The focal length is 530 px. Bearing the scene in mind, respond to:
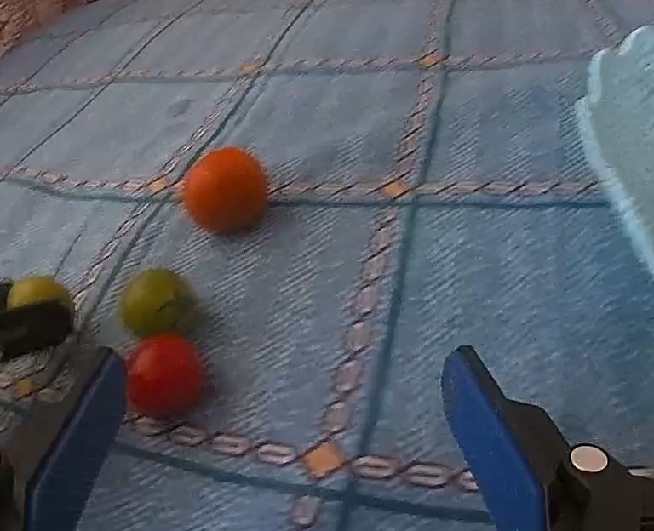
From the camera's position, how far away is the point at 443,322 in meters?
0.181

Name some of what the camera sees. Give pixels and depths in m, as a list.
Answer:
- yellow-green fruit [37, 292]: 0.183 m

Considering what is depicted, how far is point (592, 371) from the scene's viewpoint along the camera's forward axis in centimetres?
15.3

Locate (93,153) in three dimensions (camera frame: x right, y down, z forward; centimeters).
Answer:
(-14.8, -7.0, 30.4)

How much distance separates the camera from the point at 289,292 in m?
0.204

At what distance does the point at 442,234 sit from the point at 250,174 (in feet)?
0.276

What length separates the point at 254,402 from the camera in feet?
0.567

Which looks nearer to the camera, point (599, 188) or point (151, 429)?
point (151, 429)

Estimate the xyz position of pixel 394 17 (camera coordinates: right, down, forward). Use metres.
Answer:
(0.056, -0.191, 0.372)

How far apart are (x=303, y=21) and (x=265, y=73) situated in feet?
0.287

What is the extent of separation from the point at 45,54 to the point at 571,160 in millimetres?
501

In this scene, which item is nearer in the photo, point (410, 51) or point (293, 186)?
point (293, 186)

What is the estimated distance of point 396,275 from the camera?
20.1 cm

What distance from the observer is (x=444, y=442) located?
0.495 ft

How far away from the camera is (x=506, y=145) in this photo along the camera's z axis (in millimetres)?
240

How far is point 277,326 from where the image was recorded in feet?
0.636

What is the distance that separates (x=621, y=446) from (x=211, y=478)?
0.127 meters

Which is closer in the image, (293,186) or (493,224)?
(493,224)
